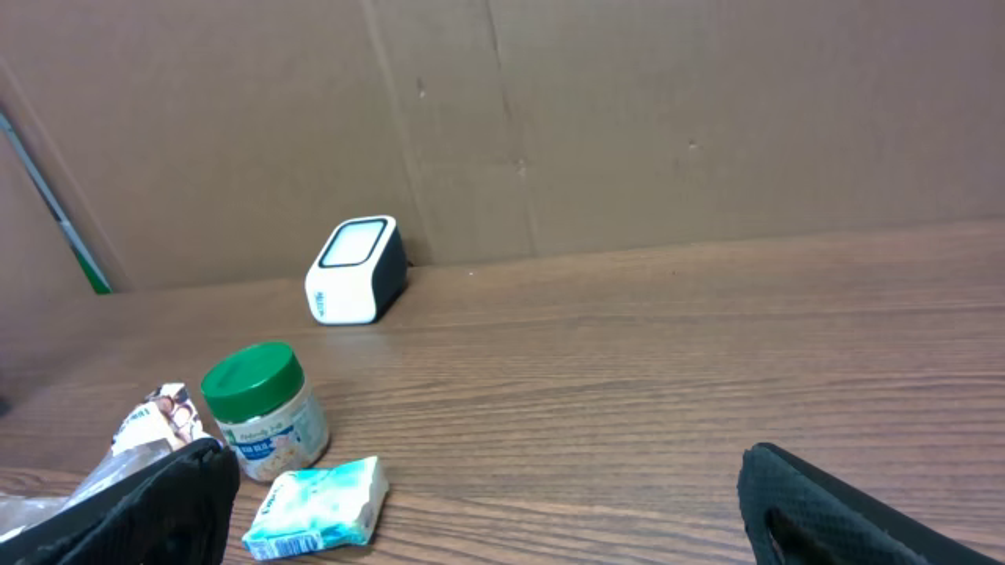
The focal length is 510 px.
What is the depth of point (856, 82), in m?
0.48
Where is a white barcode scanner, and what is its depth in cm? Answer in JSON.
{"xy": [354, 284], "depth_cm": 56.1}
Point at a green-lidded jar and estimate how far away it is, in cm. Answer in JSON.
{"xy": [267, 410], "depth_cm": 34.9}
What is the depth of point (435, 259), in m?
0.70
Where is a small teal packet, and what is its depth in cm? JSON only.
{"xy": [319, 510], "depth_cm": 30.1}
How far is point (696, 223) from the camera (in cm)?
58.4
